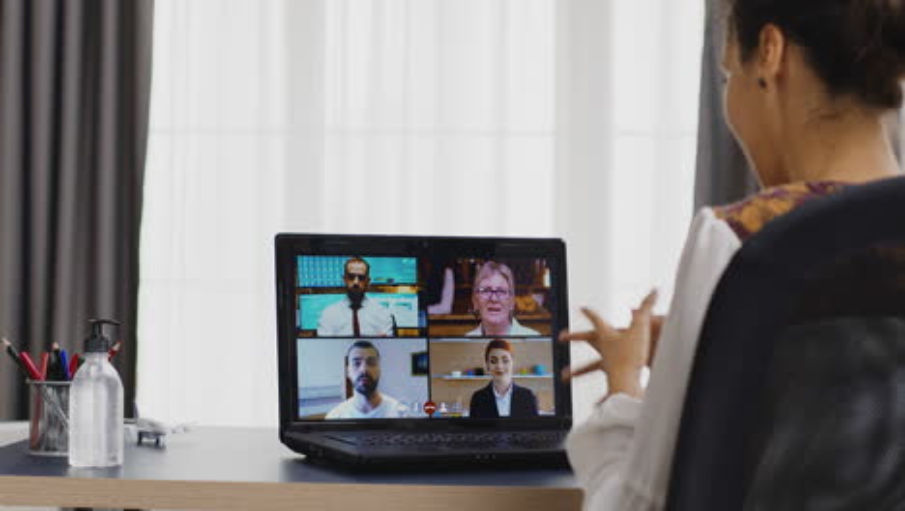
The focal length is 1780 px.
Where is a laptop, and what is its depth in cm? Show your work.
Pixel: (422, 347)
Edge pixels: (279, 335), (565, 359)
Size in pixels = √((565 − 279)² + (359 − 335)²) = 287 px
Real size ≈ 38.8 cm
Distance from the camera = focal length × real size ÷ size in pixels = 1780 × 38.8 ÷ 287 = 240.6 cm
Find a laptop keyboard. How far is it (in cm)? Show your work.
Pixel: (459, 440)
Edge pixels: (329, 436), (563, 440)
Size in pixels = √((563 − 329)² + (440 − 436)²) = 234 px
Real size ≈ 30.5 cm
Distance from the camera = focal length × real size ÷ size in pixels = 1780 × 30.5 ÷ 234 = 232.0 cm
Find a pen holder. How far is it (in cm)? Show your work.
Pixel: (49, 419)
Edge pixels: (49, 382), (49, 455)
Size in pixels = 455 − 382 = 73 px
Real size ≈ 9.6 cm
Distance from the camera = focal length × real size ÷ size in pixels = 1780 × 9.6 ÷ 73 = 234.1 cm
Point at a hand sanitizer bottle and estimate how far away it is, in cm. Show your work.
Pixel: (95, 405)
Edge pixels: (95, 465), (97, 320)
Size in pixels = √((97 − 95)² + (465 − 320)²) = 145 px
Real size ≈ 18.0 cm
Distance from the camera = focal length × real size ÷ size in pixels = 1780 × 18.0 ÷ 145 = 221.0 cm
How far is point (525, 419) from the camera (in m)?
2.418
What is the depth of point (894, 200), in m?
1.503
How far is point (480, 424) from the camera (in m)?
2.400
